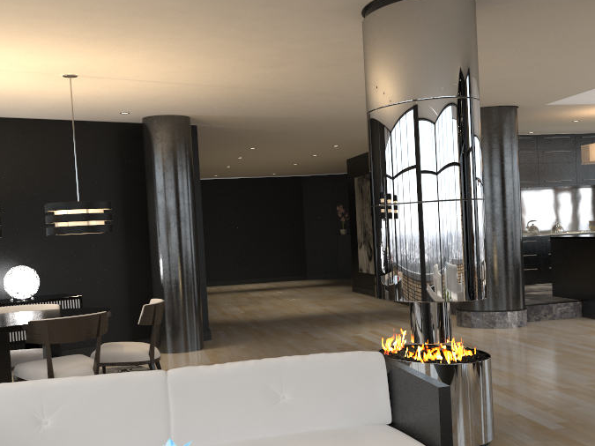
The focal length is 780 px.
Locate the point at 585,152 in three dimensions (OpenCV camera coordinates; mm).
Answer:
(3918, -955, 10427)

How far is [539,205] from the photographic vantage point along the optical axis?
13619mm

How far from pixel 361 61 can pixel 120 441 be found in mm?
4254

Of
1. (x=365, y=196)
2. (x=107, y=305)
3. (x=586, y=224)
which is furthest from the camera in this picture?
(x=365, y=196)

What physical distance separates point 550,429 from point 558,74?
3980 millimetres

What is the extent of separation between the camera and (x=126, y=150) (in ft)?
31.1

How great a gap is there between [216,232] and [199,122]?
1034 cm

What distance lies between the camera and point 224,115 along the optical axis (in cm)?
924

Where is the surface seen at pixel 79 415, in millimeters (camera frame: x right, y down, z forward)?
(-876, 777, 3159)

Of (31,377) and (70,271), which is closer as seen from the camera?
(31,377)

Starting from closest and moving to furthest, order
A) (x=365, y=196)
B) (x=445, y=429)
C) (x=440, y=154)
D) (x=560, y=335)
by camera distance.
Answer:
(x=445, y=429) → (x=440, y=154) → (x=560, y=335) → (x=365, y=196)

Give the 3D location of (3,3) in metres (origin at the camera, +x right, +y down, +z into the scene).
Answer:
(-1.67, -1.25, 4.61)

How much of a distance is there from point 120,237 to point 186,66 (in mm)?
3437

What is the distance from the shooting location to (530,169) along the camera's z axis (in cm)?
1285

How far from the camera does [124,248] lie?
30.8 feet

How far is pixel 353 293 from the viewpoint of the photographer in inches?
610

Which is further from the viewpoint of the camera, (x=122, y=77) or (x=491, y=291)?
(x=491, y=291)

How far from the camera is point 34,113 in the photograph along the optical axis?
8536mm

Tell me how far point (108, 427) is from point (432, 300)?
209 cm

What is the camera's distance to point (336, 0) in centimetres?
479

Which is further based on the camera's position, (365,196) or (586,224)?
(365,196)

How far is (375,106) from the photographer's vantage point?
190 inches

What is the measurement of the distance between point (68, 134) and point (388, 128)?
17.7 feet
